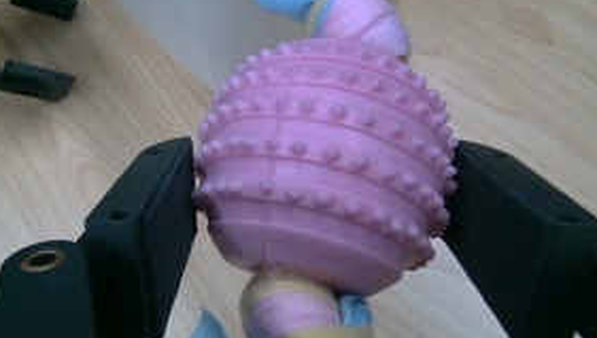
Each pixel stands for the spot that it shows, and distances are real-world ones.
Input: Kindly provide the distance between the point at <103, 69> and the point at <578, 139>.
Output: Approximately 31.0 cm.
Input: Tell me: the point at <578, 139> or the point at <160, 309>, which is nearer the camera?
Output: The point at <160, 309>.
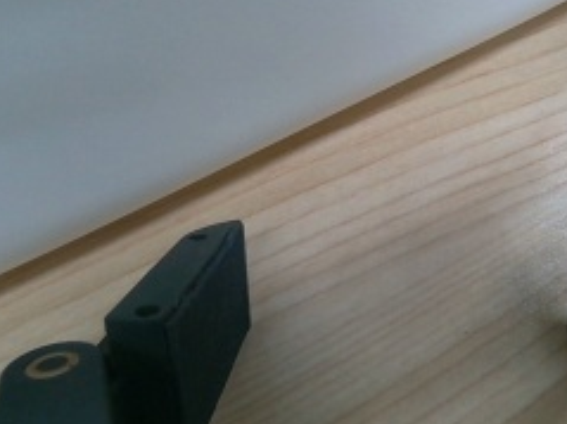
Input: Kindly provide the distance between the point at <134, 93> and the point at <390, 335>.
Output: Approximately 6.8 cm.
